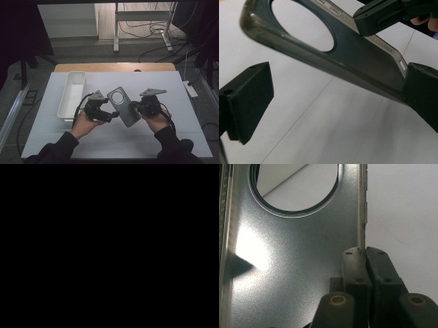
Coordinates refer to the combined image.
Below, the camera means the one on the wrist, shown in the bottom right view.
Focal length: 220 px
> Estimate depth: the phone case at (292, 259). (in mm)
Roughly 107 millimeters
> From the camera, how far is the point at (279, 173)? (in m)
Roughly 0.331 meters
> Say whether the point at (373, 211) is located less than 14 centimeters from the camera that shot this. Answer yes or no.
No
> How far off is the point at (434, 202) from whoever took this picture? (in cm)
Roughly 28.1 centimeters
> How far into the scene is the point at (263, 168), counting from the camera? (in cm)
Roughly 30.6 centimeters
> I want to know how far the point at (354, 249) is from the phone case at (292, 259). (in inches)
Roughly 1.2 inches
